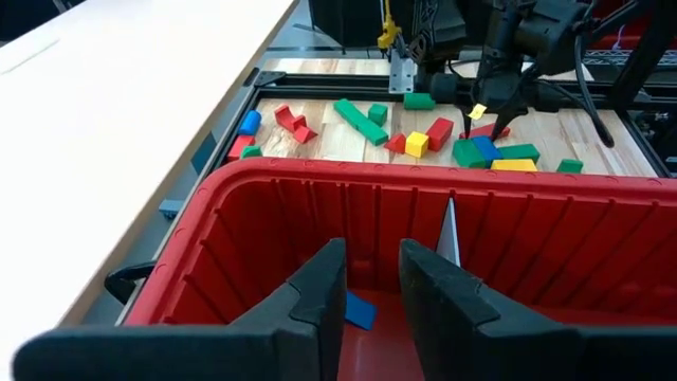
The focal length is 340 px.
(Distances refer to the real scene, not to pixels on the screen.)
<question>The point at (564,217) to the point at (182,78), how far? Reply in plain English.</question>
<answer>roughly 0.754 metres</answer>
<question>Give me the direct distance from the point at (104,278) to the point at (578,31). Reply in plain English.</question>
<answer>About 0.657 metres.</answer>
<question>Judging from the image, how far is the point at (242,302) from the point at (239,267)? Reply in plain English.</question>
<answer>Just about 0.039 metres.</answer>
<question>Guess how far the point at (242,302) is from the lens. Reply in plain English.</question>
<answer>Depth: 0.337 metres.</answer>
